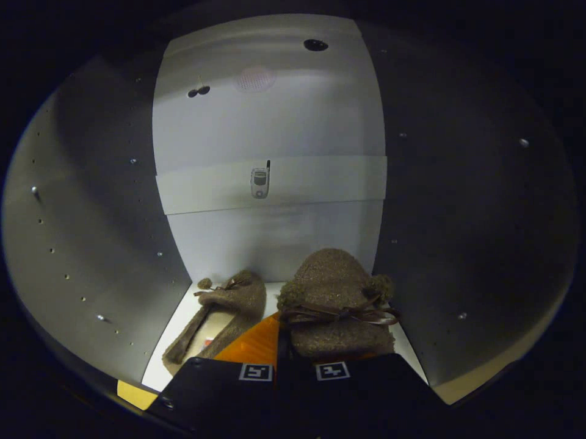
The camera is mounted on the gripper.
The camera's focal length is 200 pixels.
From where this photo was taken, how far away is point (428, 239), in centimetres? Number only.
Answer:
16.9
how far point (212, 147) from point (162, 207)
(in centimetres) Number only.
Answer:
13.6
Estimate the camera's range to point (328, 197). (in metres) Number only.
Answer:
0.271
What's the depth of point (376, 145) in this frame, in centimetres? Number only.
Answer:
23.9
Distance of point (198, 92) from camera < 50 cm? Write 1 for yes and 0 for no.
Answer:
1
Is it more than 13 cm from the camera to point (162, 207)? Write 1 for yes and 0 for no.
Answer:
1
